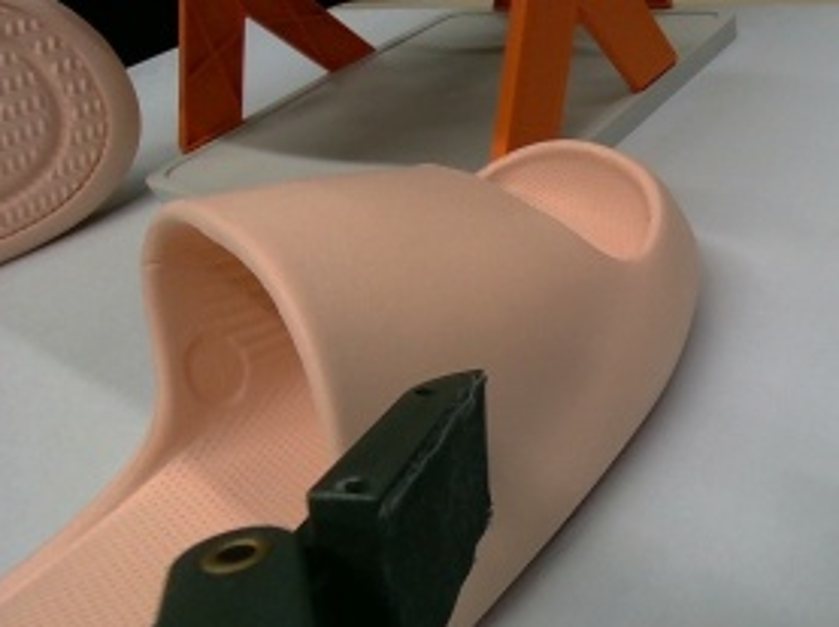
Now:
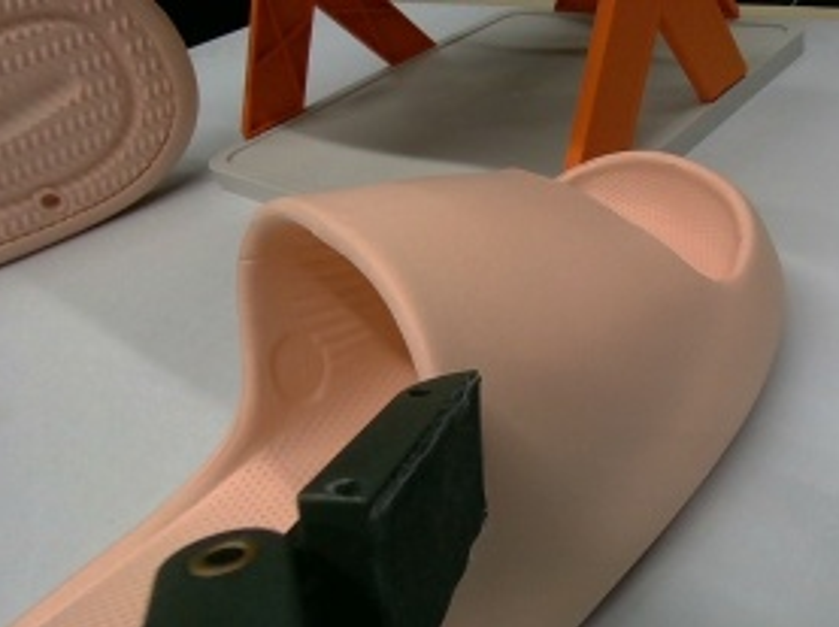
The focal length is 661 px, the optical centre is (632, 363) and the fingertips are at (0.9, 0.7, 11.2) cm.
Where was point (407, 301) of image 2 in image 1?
[293, 297]
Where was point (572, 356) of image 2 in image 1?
[466, 338]
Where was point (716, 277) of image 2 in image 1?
[622, 257]
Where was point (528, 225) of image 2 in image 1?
[423, 215]
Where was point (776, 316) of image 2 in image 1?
[690, 292]
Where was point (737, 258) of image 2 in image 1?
[645, 238]
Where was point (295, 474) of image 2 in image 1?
[216, 474]
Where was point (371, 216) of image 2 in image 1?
[261, 215]
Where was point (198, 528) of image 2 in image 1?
[116, 532]
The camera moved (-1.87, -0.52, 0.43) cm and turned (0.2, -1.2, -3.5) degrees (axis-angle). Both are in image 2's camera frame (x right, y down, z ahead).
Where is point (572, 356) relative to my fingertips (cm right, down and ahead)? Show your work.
Same point in image 1: (466, 338)
Lens distortion: small
Without the rotation = (466, 338) rotated by (-0.2, 1.2, 3.5) degrees = (482, 331)
Shift in x = 482 - 572 = -90 px
Pixels from centre = 482 - 632 = -150 px
Depth = (focal length * move right - pixels from centre * move ahead) / shift = (661 * (-1.87) - (-150) * 0.43) / (-90) = (-1236.07 - (-64.5)) / (-90) = -1171.57 / (-90) = 13.0 cm
Right of the camera = (x - centre x) * depth / focal length = (572 - 632) * 13.0 / 661 = -1.2 cm
Down from the camera = (y - centre y) * depth / focal length = (356 - 363) * 13.0 / 661 = -0.1 cm
From the fingertips = (right, down, depth) - fingertips = (-1.2, -0.1, 13.0) - (0.9, 0.7, 11.2) = (-2.1, -0.8, 1.8) cm
Between the fingers? no
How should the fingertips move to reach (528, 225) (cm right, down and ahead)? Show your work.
Same point in image 1: (423, 215)
Lens distortion: small
Without the rotation = (423, 215) rotated by (-0.2, 1.2, 3.5) degrees = (448, 206)
Shift in x = 448 - 528 = -80 px
Pixels from centre = 448 - 632 = -184 px
Depth = (focal length * move right - pixels from centre * move ahead) / shift = (661 * (-1.87) - (-184) * 0.43) / (-80) = (-1236.07 - (-79.12)) / (-80) = -1156.95 / (-80) = 14.5 cm
Right of the camera = (x - centre x) * depth / focal length = (528 - 632) * 14.5 / 661 = -2.3 cm
Down from the camera = (y - centre y) * depth / focal length = (225 - 363) * 14.5 / 661 = -3.0 cm
From the fingertips = (right, down, depth) - fingertips = (-2.3, -3.0, 14.5) - (0.9, 0.7, 11.2) = (-3.2, -3.7, 3.3) cm
Between the fingers? no
